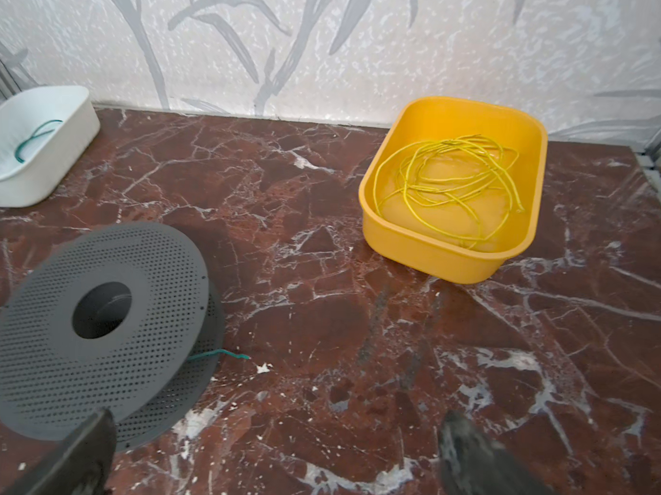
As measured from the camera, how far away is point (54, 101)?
515mm

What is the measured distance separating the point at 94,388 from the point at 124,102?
61.7cm

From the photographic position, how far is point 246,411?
28.7cm

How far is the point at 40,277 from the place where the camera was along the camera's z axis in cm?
27.8

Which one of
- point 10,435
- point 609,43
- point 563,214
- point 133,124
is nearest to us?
point 10,435

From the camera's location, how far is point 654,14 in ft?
1.473

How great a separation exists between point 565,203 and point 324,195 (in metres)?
0.292

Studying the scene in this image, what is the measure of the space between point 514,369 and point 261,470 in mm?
239

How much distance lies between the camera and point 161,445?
0.868ft

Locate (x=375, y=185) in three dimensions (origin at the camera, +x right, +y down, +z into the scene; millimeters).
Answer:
(47, -66, 381)

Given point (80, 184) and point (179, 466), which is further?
point (80, 184)

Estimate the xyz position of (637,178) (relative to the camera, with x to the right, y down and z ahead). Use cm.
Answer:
(37.7, -8.2, 48.3)

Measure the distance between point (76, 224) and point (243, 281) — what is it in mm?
273

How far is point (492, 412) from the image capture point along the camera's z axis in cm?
30.5

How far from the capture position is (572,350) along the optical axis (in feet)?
1.124

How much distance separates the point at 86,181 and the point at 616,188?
739 millimetres

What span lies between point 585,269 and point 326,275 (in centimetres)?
27.1

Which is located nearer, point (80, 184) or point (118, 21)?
point (80, 184)

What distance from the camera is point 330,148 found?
1.677 feet

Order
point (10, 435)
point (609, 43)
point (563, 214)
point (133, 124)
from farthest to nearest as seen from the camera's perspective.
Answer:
1. point (133, 124)
2. point (609, 43)
3. point (563, 214)
4. point (10, 435)

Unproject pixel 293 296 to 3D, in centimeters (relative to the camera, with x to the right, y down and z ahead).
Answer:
(-4.4, 5.1, 35.8)

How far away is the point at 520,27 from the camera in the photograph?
1.538 feet

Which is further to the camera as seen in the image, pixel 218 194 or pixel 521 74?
pixel 521 74
